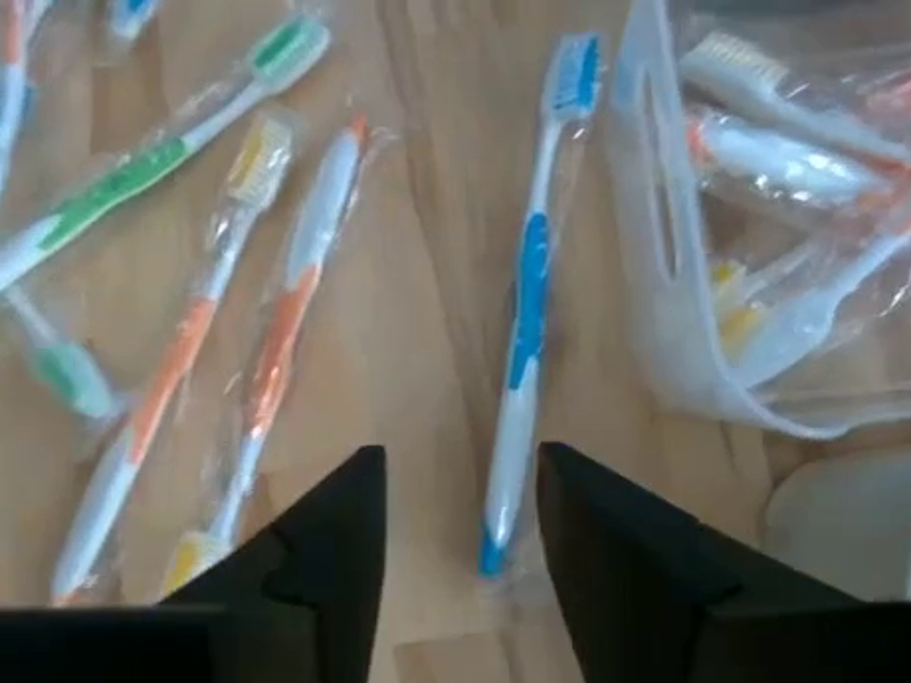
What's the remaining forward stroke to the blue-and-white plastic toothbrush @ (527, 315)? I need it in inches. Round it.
4 inches
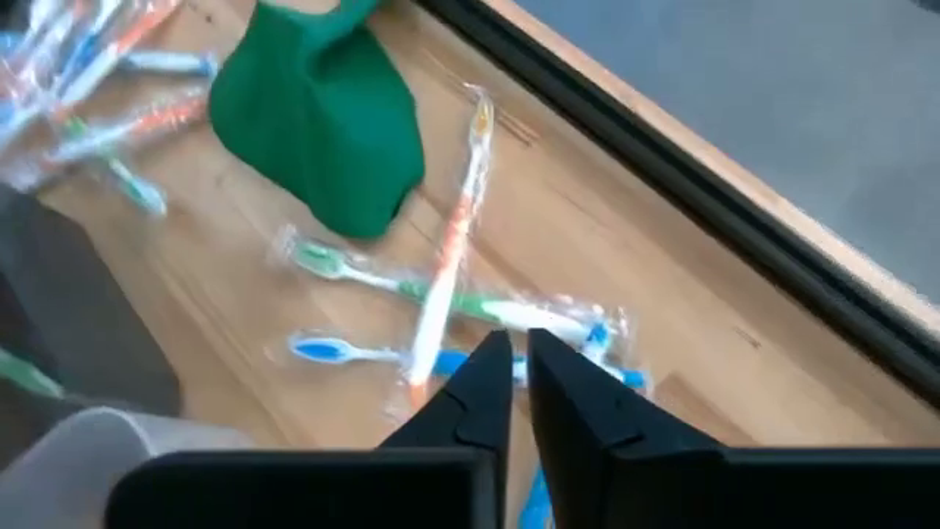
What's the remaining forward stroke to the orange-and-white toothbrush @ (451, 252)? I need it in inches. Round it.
6 inches
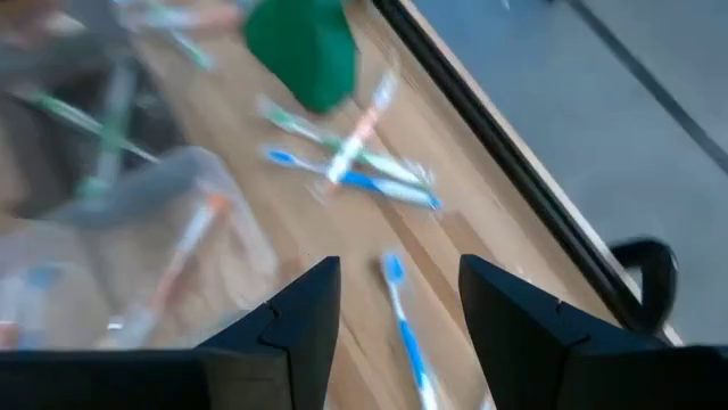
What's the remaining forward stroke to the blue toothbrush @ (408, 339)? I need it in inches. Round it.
7 inches
